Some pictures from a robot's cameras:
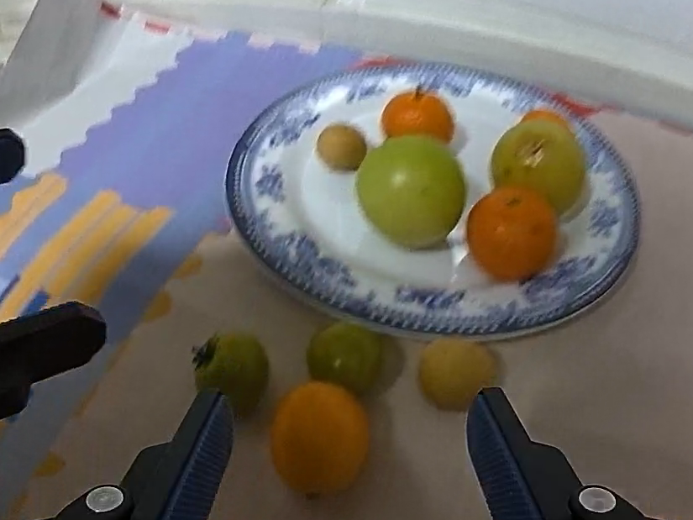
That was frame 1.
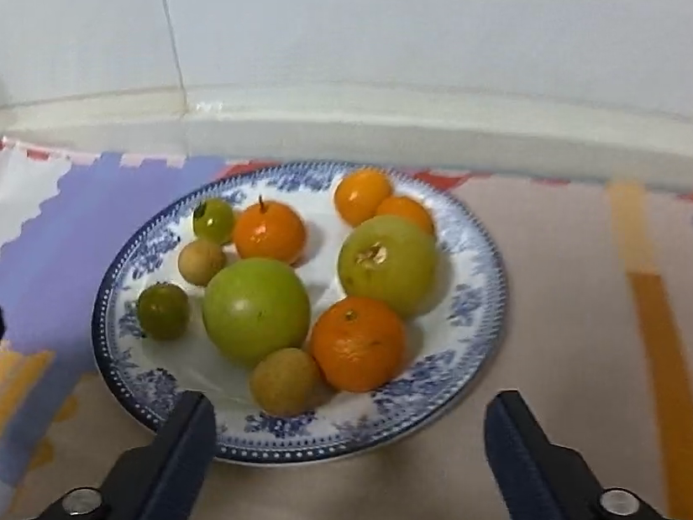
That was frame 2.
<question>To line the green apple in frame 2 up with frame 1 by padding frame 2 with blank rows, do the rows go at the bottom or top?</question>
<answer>Bottom.</answer>
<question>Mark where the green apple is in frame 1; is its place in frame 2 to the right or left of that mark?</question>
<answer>Left.</answer>
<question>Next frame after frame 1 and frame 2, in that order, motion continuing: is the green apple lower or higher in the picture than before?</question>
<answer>Lower.</answer>
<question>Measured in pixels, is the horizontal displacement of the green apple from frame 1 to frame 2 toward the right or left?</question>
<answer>Left.</answer>
